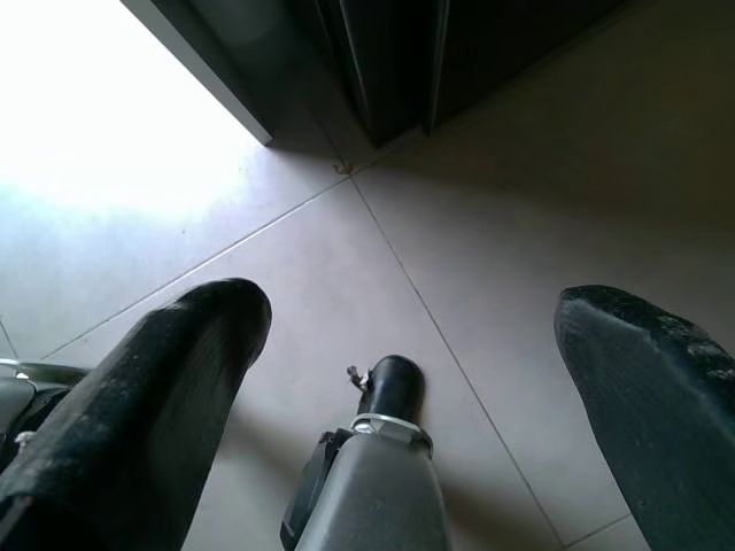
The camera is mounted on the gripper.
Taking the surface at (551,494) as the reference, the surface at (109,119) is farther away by 117 mm.
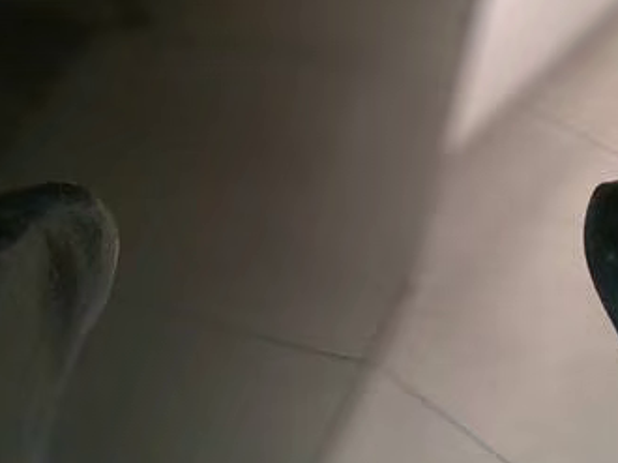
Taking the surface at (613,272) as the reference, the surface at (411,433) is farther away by 786 mm.
